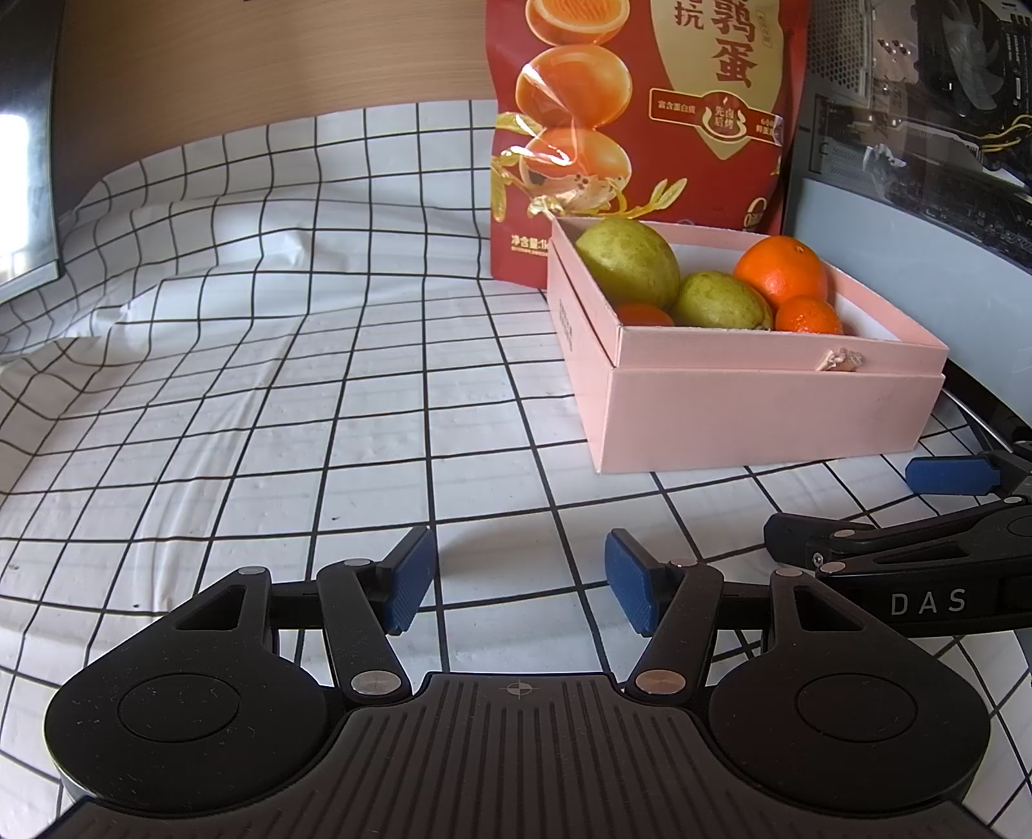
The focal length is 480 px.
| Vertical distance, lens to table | 5.4 inches. |
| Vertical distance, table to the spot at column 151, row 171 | 5.8 inches. |
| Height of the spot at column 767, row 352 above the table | 2.3 inches. |
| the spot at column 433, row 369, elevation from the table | 0.0 inches. |
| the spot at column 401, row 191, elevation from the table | 3.0 inches. |
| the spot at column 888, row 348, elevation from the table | 2.5 inches. |
